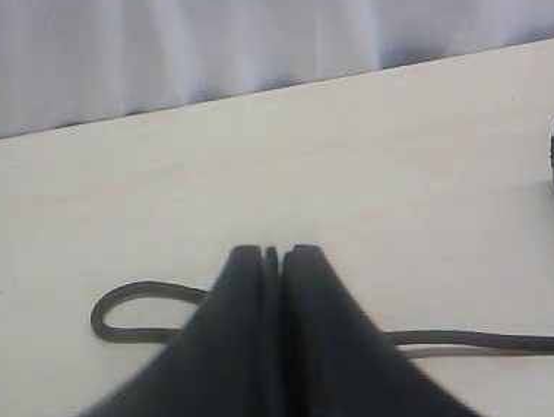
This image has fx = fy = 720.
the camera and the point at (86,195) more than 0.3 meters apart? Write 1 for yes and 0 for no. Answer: 1
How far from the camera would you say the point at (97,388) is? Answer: I'd estimate 39.5 centimeters.
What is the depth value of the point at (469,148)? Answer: About 56.7 centimeters from the camera.
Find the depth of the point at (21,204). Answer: Roughly 56.7 centimeters.
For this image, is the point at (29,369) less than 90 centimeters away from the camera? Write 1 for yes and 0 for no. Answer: 1
